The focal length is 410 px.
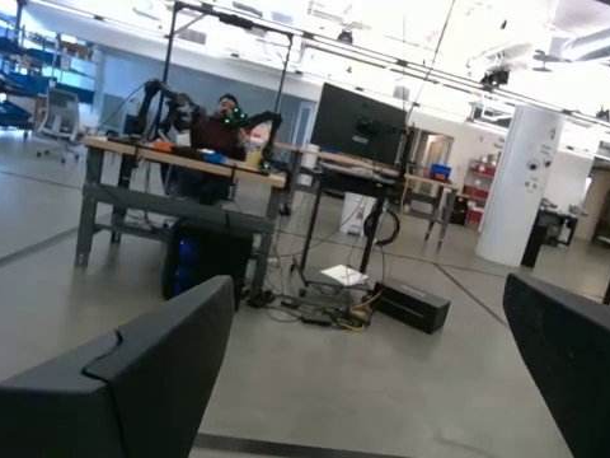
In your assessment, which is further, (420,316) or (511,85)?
(511,85)

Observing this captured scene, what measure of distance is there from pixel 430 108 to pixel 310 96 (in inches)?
55.47

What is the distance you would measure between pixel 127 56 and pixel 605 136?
556.3 cm

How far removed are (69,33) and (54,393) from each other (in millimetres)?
5760

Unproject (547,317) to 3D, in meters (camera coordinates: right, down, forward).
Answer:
(0.052, 0.019, 0.085)

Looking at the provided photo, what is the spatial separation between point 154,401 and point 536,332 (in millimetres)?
79

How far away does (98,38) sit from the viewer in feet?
15.565

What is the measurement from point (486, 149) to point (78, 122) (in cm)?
478.1

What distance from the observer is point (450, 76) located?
458.2cm

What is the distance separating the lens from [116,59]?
4802 millimetres

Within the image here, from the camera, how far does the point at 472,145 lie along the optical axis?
4815 mm

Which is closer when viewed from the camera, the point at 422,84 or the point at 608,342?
the point at 608,342

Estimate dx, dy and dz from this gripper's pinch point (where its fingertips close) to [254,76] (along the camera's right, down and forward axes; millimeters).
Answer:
(-583, -1754, 4666)

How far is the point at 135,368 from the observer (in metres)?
0.066

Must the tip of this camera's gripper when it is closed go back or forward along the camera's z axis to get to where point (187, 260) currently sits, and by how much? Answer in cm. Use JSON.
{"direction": "forward", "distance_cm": 199.9}

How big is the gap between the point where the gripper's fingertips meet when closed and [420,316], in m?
2.509

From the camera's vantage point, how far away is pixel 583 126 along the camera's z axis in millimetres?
4494

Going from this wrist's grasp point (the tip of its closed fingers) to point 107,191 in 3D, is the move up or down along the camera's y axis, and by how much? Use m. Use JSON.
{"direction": "up", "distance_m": 0.197}

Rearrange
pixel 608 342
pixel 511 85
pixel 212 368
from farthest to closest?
pixel 511 85 > pixel 212 368 > pixel 608 342

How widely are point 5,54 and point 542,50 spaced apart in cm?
566.3

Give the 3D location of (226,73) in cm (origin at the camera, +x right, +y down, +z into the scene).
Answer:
(-87.8, -177.1, 477.1)

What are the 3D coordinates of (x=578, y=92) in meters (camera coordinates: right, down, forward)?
(3.129, -1.562, 4.432)

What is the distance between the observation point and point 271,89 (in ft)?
15.760

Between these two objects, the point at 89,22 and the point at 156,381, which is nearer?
the point at 156,381

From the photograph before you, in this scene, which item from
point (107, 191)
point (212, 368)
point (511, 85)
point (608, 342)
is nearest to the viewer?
point (608, 342)

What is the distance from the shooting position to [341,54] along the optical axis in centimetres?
468.2

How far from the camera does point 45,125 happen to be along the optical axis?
4.924m
